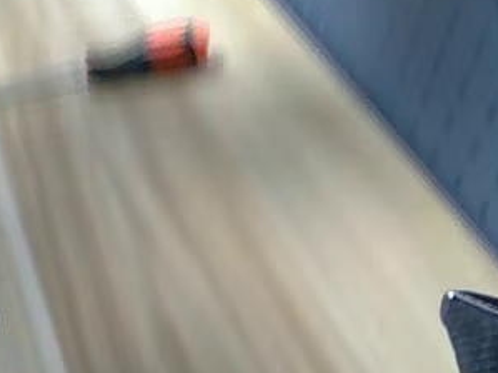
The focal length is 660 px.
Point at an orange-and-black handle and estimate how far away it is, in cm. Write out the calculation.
Pixel: (175, 47)
Edges: (87, 61), (208, 41)
Size in pixels = sqrt((208 - 87)^2 + (61 - 41)^2) = 123 px
Real size: about 8.7 cm
Depth = focal length * real size / size in pixels = 660 * 8.7 / 123 = 46.7 cm
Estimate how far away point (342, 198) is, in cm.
37.4
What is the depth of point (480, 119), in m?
0.355
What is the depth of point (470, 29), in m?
0.344
